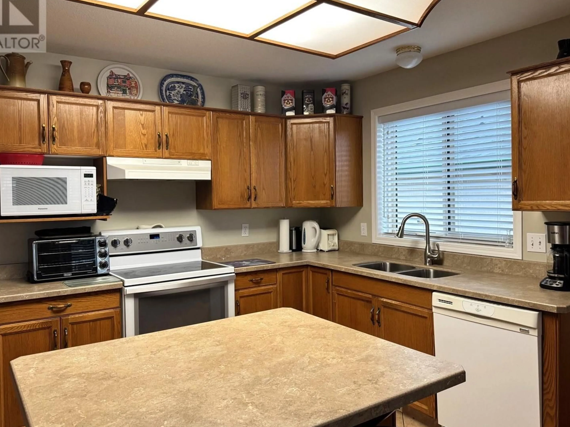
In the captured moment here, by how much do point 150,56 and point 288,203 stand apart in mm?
1610

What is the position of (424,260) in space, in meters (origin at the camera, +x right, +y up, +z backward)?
(1.05, -0.35, -3.41)

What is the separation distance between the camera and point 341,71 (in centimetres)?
373

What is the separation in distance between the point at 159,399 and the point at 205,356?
315 mm

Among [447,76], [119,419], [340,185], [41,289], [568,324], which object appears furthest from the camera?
[340,185]

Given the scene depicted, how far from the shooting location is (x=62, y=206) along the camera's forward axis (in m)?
2.89

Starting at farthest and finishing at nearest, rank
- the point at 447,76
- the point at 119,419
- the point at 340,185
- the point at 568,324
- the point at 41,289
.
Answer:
the point at 340,185
the point at 447,76
the point at 41,289
the point at 568,324
the point at 119,419

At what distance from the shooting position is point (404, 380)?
1258mm

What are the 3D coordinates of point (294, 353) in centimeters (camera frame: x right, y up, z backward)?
(3, -46, -149)

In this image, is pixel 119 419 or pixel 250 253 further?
pixel 250 253

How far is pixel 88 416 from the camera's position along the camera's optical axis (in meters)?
1.08

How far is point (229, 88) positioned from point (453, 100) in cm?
186

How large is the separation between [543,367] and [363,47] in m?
1.95

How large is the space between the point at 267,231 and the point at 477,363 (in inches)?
89.0

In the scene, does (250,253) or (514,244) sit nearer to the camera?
(514,244)

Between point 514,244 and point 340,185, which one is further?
point 340,185

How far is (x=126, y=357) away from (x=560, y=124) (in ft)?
7.65

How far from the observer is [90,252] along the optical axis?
3023 mm

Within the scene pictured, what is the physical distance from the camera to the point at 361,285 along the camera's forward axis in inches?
127

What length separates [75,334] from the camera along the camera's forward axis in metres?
2.77

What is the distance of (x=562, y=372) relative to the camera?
2152mm

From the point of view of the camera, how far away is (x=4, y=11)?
2.41 metres

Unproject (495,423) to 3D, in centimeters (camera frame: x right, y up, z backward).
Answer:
(109, -109, -235)
